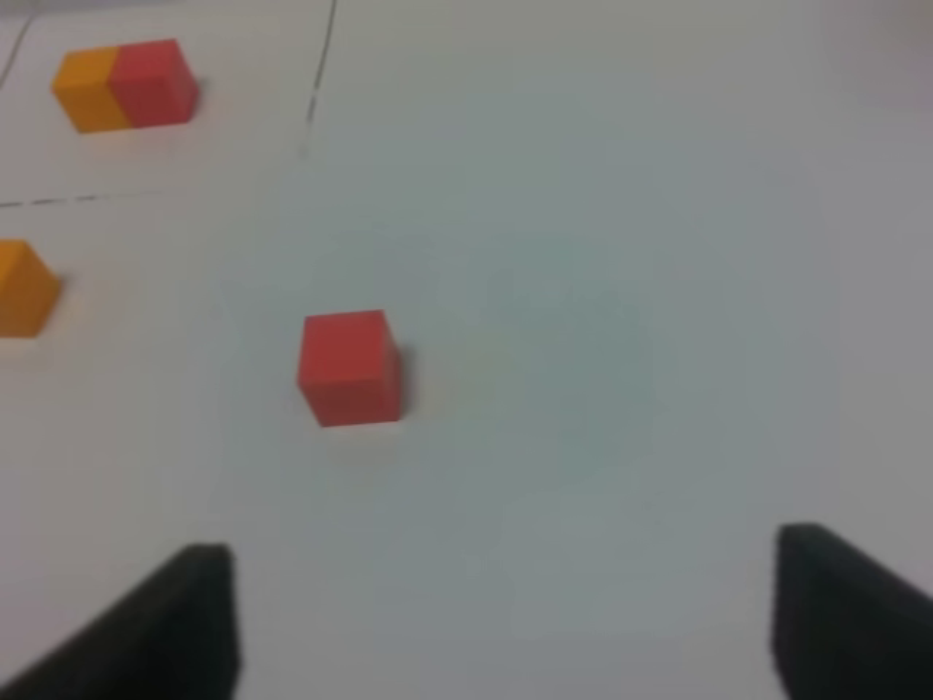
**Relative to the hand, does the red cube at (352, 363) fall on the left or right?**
left

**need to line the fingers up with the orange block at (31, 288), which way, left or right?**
left

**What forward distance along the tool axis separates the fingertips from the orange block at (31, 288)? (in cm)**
35.3 cm

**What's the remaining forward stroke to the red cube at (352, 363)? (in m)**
0.255 m

